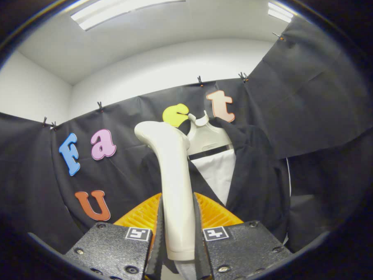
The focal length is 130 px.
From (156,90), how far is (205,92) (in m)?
0.371

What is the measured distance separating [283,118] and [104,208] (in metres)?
1.332

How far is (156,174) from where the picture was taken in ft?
1.042

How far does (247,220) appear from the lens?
0.263 metres

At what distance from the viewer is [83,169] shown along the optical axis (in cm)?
67.5

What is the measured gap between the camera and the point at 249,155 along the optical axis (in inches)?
12.26

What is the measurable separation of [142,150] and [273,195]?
700 millimetres

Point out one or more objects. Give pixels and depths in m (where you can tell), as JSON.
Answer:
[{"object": "white garment steamer", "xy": [172, 174], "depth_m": 0.126}, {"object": "white hanger", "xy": [205, 138]}, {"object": "white inner panel", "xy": [219, 172], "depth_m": 0.321}, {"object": "dark jacket", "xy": [259, 174], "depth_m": 0.308}]

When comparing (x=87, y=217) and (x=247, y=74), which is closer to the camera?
(x=87, y=217)

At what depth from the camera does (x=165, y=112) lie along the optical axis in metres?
0.824

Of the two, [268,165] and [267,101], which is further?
[267,101]

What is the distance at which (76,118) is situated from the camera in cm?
75.7

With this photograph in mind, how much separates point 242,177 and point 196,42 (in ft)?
5.218

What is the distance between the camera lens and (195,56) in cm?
101.8

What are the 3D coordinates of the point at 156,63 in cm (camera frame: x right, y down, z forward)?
(-26.3, -77.8, 97.6)

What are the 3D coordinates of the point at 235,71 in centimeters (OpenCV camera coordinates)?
(46.3, -71.7, 100.2)

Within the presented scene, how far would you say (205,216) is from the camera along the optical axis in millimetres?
91

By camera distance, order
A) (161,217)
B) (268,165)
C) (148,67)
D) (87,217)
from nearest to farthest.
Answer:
(161,217)
(268,165)
(87,217)
(148,67)
